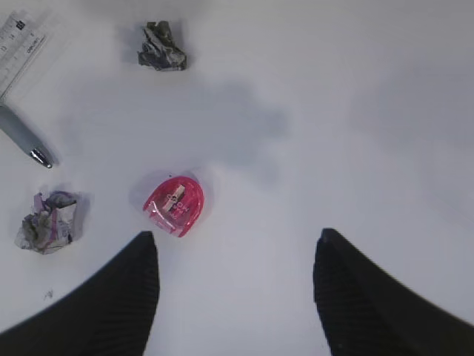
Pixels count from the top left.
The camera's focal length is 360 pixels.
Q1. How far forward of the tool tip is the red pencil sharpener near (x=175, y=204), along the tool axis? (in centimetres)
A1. 12.4

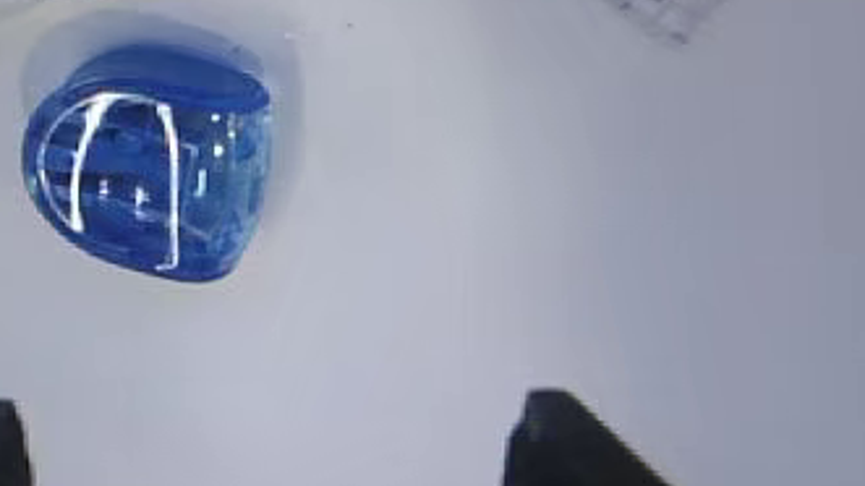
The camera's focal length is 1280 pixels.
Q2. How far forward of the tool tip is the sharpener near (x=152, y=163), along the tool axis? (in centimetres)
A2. 9.3

